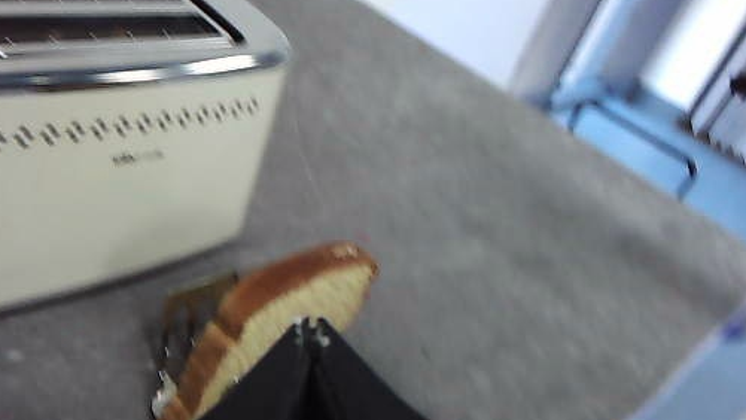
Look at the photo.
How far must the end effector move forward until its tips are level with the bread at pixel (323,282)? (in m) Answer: 0.19 m
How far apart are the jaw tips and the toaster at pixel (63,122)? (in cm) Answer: 27 cm
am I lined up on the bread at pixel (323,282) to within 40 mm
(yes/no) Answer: no
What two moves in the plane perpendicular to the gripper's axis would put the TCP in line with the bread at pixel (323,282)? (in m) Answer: right 0.01 m / down 0.08 m
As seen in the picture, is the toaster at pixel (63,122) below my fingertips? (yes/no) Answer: no
